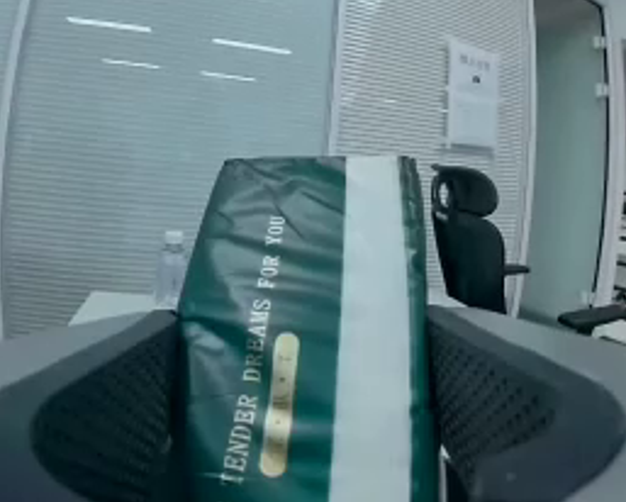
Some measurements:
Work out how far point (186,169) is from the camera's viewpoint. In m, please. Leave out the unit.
1.121
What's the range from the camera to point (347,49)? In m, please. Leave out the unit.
1.198
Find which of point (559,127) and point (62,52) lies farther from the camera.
point (559,127)
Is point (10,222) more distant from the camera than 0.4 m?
Yes.
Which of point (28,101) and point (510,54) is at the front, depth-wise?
point (28,101)
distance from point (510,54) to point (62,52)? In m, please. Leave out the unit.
1.901
